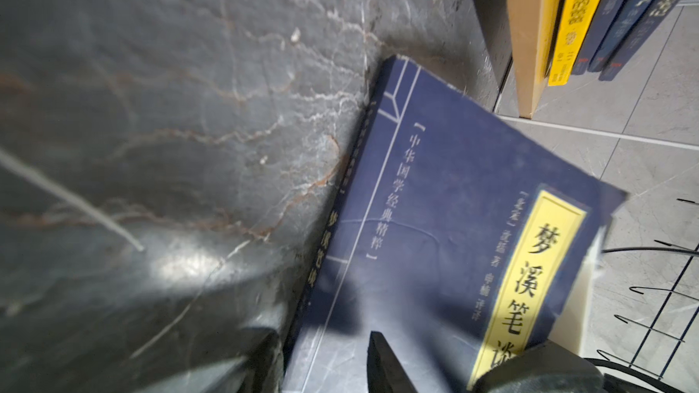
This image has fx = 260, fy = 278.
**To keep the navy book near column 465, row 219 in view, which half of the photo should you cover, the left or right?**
left

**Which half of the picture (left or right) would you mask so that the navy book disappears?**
right

